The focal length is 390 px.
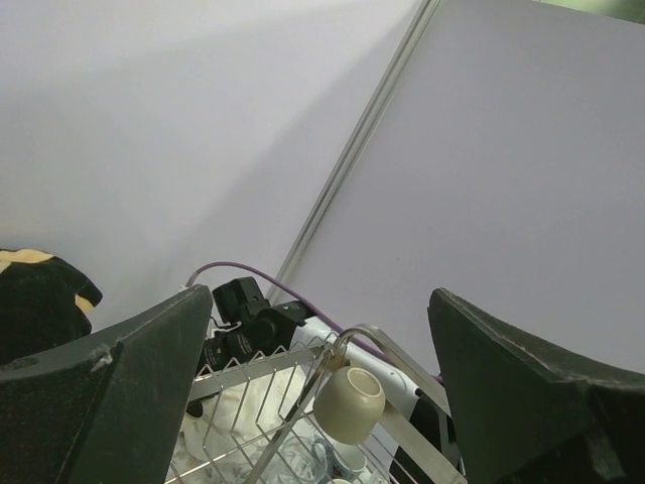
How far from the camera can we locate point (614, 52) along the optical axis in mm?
633

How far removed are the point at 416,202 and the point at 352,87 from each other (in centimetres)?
29.3

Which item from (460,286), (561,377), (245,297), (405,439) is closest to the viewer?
(561,377)

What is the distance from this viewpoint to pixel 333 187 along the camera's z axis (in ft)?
3.251

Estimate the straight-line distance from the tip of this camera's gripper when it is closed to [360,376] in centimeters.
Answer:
27.7

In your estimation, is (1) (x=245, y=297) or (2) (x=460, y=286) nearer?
(1) (x=245, y=297)

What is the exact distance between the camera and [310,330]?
1.694ft

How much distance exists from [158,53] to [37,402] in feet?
2.079

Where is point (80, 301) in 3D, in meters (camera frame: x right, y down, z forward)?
(-0.378, 0.084, 0.599)

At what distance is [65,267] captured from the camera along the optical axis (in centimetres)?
58.5

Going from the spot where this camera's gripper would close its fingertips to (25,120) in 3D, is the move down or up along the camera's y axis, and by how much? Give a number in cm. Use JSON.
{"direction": "up", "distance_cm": 18.7}

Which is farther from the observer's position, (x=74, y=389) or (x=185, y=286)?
(x=185, y=286)

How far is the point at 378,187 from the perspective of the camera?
3.021ft

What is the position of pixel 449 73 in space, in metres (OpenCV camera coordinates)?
(0.263, -0.367, 0.819)

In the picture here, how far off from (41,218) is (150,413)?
636 mm

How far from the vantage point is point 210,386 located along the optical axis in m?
0.340

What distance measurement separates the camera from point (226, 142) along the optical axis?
73.9 centimetres

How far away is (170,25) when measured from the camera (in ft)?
1.852

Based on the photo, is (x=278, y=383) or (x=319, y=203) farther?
(x=319, y=203)

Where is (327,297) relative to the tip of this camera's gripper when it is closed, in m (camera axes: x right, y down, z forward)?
(0.009, 0.111, 0.857)

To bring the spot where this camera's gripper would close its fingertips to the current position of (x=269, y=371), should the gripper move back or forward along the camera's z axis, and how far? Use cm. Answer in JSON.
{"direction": "forward", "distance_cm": 25.1}

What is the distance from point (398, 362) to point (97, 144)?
1.759ft

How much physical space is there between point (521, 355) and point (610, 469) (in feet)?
0.089

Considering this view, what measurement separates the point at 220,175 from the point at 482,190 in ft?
1.692

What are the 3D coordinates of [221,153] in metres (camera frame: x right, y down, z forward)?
(-0.198, -0.178, 0.745)

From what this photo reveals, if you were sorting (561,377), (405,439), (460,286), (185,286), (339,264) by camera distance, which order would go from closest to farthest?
1. (561,377)
2. (405,439)
3. (460,286)
4. (185,286)
5. (339,264)

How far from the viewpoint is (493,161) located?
75.3 cm
